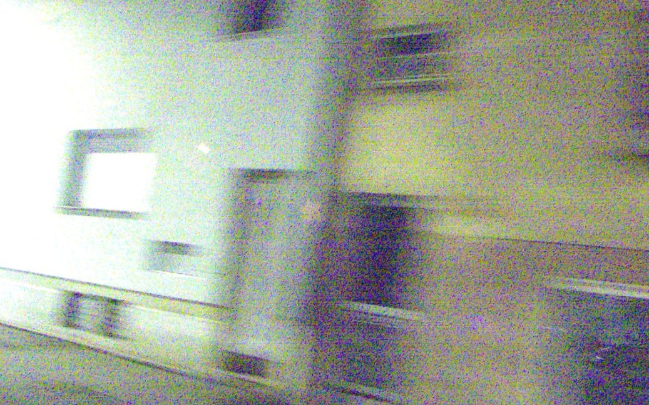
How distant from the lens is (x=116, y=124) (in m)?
8.87

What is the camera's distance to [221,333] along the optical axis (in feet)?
23.8

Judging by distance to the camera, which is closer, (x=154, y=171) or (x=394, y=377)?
(x=394, y=377)

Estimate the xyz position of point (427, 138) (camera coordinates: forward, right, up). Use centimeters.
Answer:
(624, 104, 61)

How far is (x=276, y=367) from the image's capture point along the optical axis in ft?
22.8

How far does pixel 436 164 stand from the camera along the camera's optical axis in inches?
241

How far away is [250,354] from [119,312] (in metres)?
2.59

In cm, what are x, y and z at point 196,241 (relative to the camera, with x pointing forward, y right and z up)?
(760, -154, -47)

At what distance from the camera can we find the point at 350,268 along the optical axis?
22.1 ft

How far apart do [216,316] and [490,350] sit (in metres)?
3.43

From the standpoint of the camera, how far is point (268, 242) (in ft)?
24.4

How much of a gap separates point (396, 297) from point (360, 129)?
1.76m

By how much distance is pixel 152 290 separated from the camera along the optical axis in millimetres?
7903

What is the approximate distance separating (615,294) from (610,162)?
3.60ft

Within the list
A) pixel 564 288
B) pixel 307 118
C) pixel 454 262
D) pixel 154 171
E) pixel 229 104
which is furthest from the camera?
pixel 154 171

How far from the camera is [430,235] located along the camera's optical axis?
593cm

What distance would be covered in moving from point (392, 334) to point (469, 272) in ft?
3.73

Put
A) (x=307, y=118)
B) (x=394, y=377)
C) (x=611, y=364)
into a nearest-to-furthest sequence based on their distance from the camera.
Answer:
1. (x=611, y=364)
2. (x=394, y=377)
3. (x=307, y=118)

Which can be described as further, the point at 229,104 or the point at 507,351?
the point at 229,104

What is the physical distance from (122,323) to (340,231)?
3979 millimetres

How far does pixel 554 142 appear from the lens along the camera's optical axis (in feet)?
18.0

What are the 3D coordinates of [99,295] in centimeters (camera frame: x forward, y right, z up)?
(867, -310, -125)

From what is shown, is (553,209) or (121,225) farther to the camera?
(121,225)
